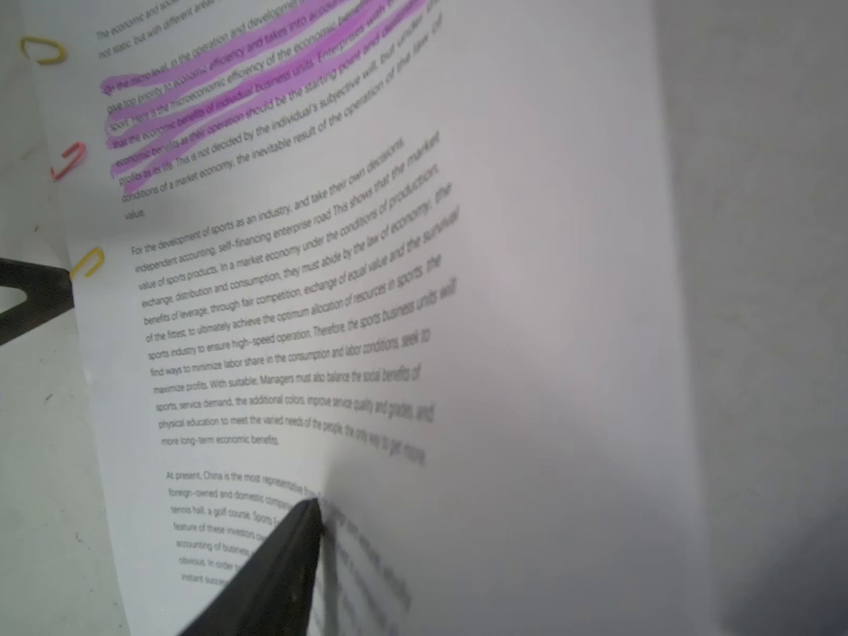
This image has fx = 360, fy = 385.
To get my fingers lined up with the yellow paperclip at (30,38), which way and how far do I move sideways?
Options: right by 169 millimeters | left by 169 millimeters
left by 169 millimeters

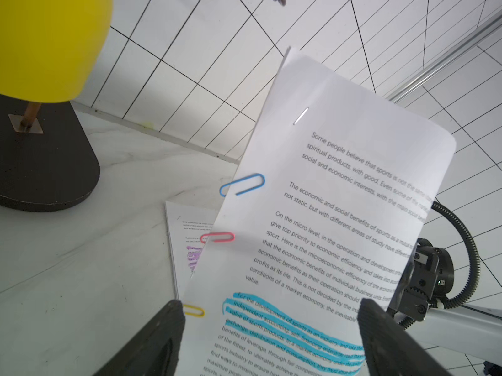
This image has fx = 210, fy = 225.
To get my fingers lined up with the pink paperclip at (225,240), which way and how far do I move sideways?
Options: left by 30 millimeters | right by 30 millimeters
left by 30 millimeters

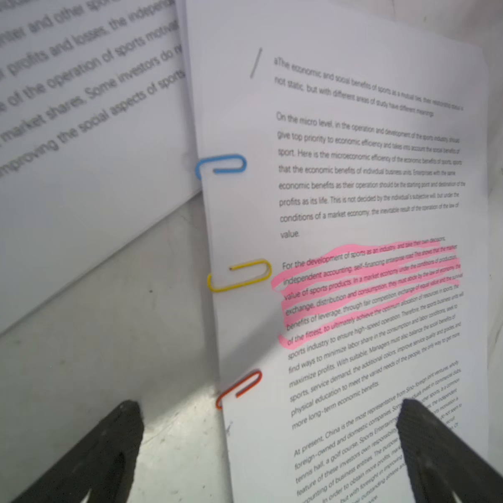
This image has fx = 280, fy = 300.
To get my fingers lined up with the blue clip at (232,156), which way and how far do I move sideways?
left by 11 millimeters

